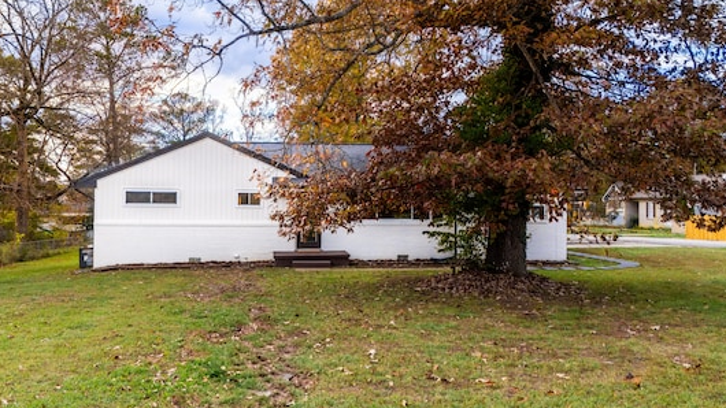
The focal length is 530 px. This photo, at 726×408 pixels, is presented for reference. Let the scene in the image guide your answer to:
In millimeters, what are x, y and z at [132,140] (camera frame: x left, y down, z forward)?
(11166, -3082, 25117)

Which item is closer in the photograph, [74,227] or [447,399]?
[447,399]

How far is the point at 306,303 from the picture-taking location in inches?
348

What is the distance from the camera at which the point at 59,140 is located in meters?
19.4

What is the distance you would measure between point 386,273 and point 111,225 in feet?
27.5

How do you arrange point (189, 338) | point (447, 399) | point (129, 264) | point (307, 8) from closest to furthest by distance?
1. point (447, 399)
2. point (189, 338)
3. point (307, 8)
4. point (129, 264)

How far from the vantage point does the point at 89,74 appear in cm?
1784

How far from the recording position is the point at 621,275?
12.8 m

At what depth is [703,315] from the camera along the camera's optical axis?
801 cm

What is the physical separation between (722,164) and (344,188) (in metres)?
6.25

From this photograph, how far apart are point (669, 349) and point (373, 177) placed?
16.7 ft

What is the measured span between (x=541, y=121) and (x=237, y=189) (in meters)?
9.99

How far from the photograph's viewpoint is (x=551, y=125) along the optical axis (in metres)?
8.53

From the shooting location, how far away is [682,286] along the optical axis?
11.0 metres

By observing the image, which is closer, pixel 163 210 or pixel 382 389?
pixel 382 389

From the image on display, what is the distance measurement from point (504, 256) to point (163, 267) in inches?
386

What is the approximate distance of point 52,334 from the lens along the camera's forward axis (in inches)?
251

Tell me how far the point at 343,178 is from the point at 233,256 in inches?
309

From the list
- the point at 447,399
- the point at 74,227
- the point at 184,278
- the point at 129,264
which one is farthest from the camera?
the point at 74,227

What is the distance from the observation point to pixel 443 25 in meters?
8.82

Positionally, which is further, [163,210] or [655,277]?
[163,210]

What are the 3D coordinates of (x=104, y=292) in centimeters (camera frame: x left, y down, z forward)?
(506, 173, 1019)

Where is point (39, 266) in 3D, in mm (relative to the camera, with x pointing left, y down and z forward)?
(11362, 2184, 18182)
